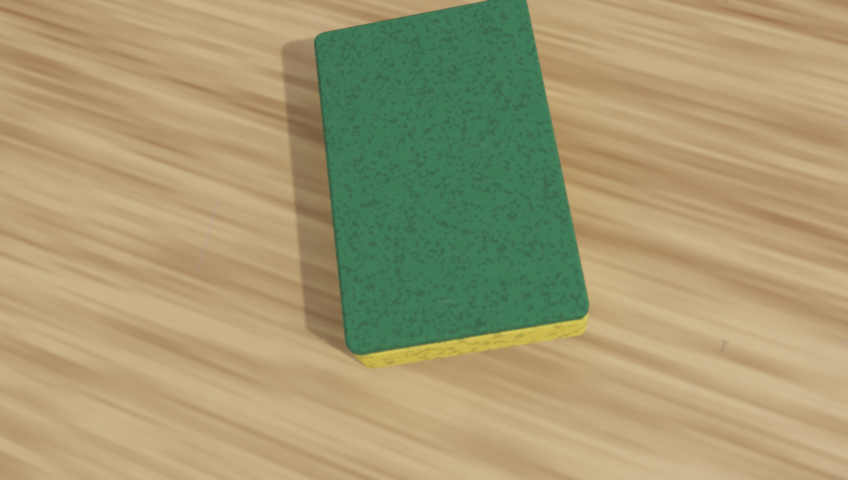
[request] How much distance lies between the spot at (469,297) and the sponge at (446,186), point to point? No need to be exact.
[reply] approx. 33mm
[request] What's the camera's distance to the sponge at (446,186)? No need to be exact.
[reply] approx. 247mm
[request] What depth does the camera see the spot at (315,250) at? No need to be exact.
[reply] approx. 273mm
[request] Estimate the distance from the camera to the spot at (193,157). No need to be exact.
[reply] approx. 289mm
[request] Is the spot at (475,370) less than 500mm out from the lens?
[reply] yep
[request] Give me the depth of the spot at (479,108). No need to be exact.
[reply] approx. 254mm
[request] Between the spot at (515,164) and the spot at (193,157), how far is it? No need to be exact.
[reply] approx. 109mm
